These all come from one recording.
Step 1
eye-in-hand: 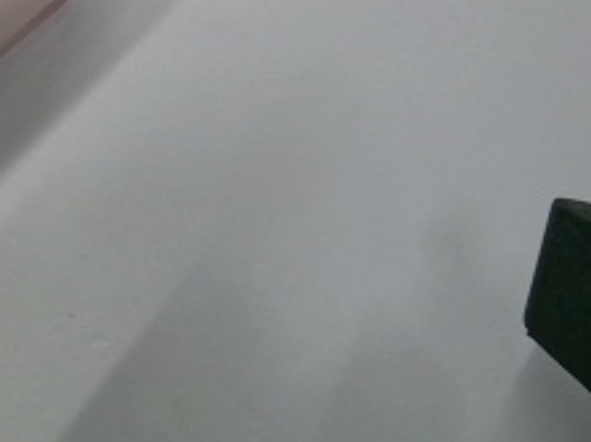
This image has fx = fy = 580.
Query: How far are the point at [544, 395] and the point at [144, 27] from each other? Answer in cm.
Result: 14.6 cm
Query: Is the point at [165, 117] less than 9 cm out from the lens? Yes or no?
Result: no
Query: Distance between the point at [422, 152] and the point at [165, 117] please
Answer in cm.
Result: 6.9 cm
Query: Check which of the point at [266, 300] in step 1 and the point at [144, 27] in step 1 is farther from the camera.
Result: the point at [144, 27] in step 1
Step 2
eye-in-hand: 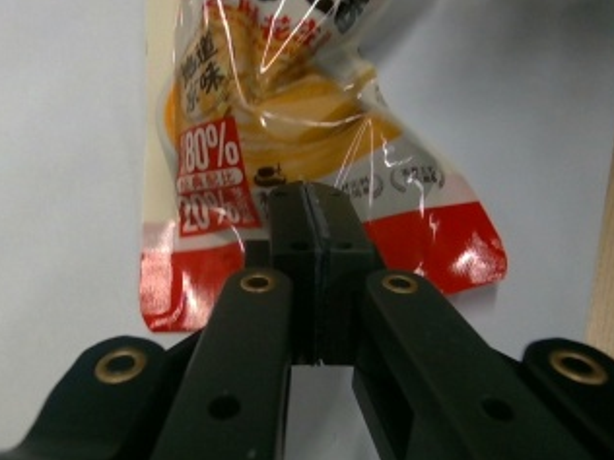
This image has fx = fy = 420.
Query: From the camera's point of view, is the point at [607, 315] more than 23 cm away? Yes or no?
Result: no
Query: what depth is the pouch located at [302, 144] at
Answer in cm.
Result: 10.2 cm
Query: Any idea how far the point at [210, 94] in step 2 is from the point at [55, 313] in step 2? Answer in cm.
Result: 6.9 cm
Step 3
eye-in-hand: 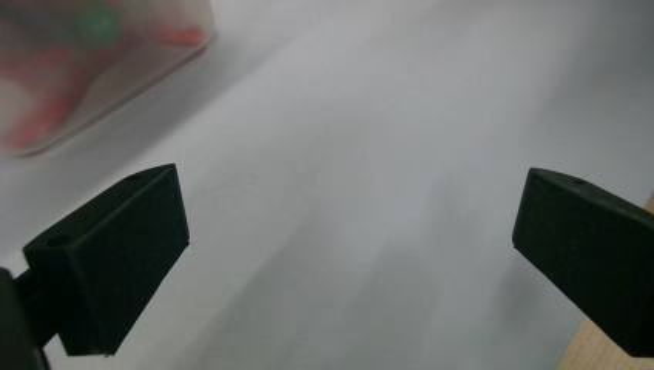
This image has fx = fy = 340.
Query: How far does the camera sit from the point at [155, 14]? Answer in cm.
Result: 16.0 cm
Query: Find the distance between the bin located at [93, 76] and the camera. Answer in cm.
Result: 15.9 cm
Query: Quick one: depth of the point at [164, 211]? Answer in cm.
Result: 8.2 cm
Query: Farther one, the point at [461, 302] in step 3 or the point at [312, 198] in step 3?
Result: the point at [312, 198] in step 3
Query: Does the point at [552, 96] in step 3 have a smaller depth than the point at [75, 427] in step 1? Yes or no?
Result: no
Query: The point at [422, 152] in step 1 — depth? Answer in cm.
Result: 14.8 cm
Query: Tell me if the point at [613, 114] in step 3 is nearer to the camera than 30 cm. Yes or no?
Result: yes
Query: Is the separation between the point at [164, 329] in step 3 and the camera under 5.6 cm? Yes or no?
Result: no
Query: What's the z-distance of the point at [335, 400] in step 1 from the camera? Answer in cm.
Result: 12.0 cm
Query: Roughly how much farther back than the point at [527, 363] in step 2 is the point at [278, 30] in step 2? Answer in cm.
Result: 4.0 cm
